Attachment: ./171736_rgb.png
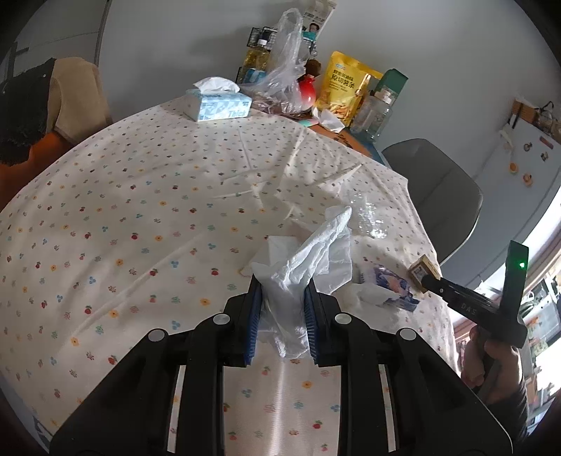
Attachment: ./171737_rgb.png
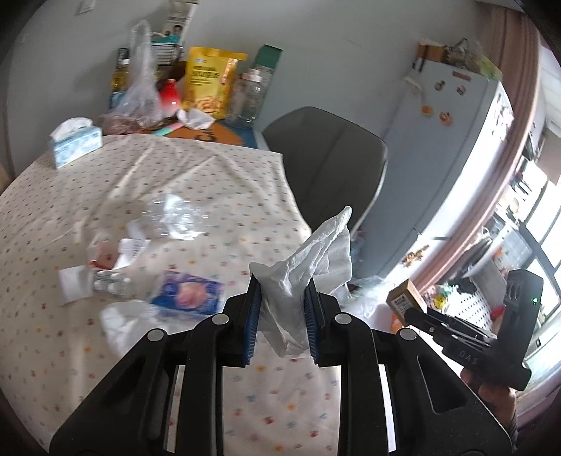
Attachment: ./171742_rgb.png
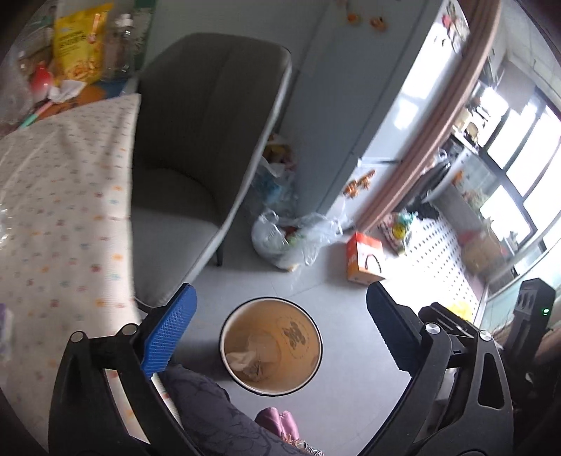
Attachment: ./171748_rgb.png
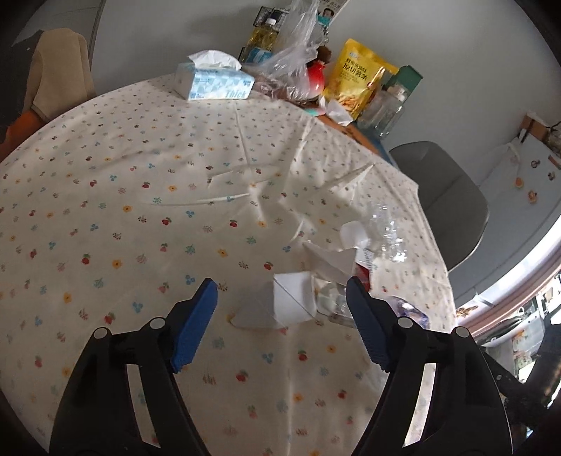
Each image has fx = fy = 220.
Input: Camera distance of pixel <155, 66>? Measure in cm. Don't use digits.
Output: seventy-eight centimetres
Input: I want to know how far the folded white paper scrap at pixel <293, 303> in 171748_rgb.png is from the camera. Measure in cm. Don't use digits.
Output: thirteen centimetres
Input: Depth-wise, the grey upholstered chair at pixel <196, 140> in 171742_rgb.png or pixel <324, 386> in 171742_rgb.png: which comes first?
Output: the grey upholstered chair at pixel <196, 140> in 171742_rgb.png
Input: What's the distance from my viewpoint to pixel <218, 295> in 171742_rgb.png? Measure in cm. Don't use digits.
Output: eighty-seven centimetres
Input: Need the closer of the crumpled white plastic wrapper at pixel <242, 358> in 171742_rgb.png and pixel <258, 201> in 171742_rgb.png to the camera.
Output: the crumpled white plastic wrapper at pixel <242, 358> in 171742_rgb.png
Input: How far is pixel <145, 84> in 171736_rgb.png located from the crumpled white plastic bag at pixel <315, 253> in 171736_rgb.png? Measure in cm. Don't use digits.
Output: one hundred forty-four centimetres
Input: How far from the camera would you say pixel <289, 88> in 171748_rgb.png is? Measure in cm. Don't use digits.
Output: forty-nine centimetres
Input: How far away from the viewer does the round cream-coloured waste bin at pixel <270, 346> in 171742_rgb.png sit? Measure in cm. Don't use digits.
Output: sixty-three centimetres
